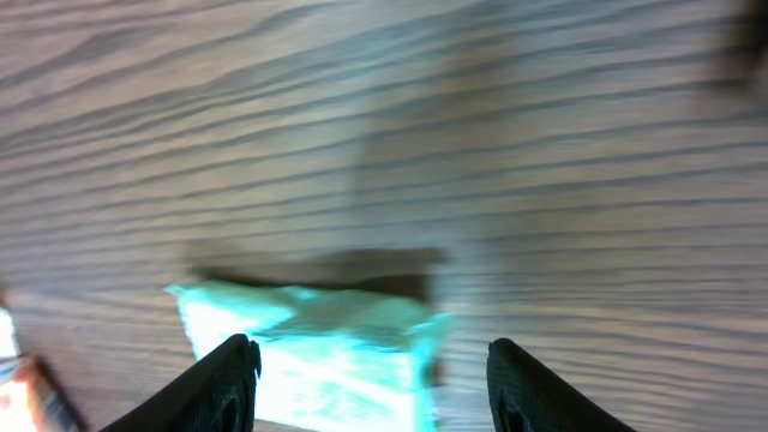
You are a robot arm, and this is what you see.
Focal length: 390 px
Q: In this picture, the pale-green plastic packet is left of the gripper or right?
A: left
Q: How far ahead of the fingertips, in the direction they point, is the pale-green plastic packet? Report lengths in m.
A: 0.041
